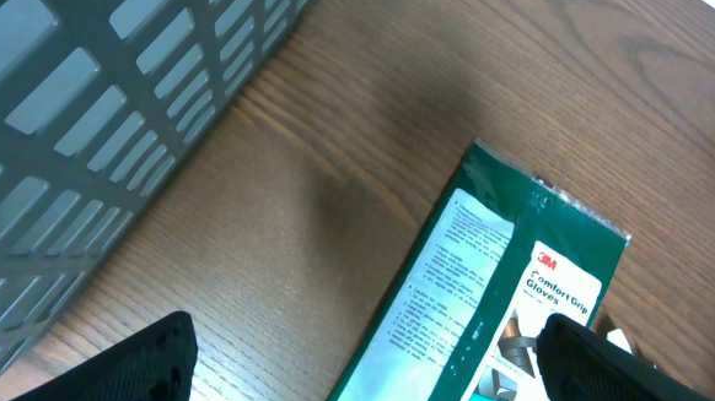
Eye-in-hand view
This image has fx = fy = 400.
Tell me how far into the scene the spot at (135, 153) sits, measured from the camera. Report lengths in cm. Approx. 16.9cm
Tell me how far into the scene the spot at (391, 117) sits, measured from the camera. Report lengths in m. Approx. 0.301m
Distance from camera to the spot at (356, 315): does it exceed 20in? No
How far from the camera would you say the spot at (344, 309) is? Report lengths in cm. Approx. 26.7cm
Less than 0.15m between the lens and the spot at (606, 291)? No
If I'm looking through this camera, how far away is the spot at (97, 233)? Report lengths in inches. Approx. 7.4in
